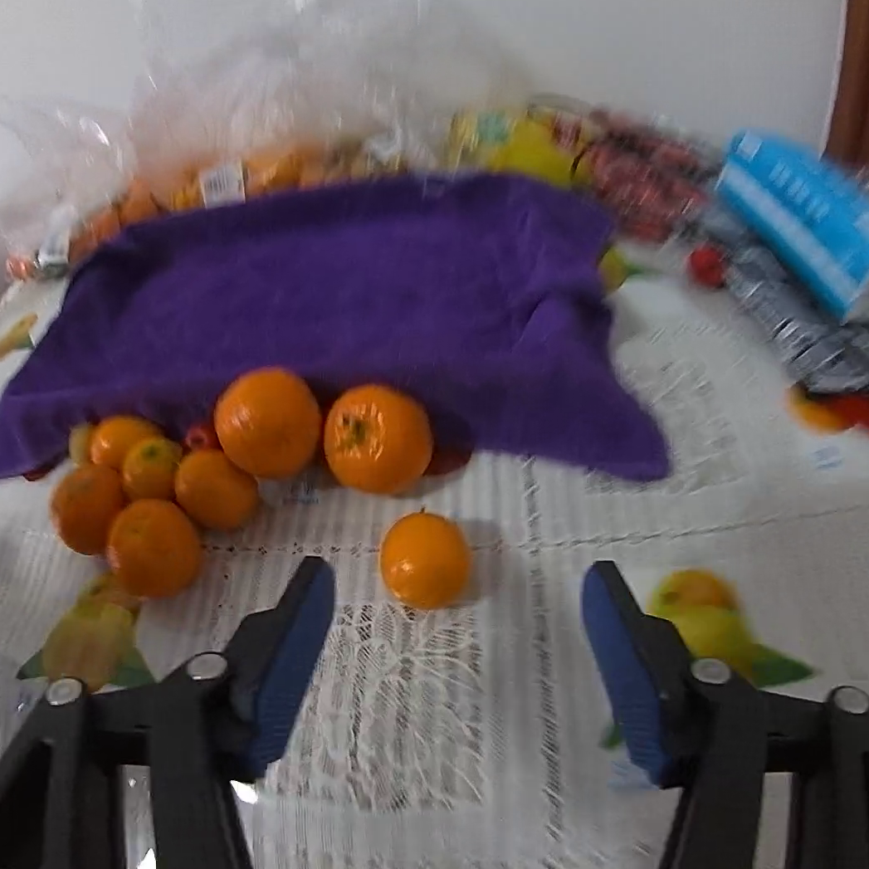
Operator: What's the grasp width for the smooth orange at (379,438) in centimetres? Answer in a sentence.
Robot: From the image, the width of the smooth orange at (379,438) is estimated at 4.1 centimeters.
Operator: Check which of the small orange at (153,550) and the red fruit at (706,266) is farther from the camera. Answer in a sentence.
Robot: Of the small orange at (153,550) and the red fruit at (706,266), the more distant from the viewpoint is the red fruit.
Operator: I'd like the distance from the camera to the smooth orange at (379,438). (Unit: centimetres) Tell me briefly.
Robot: The depth of the smooth orange at (379,438) is 18.5 centimeters.
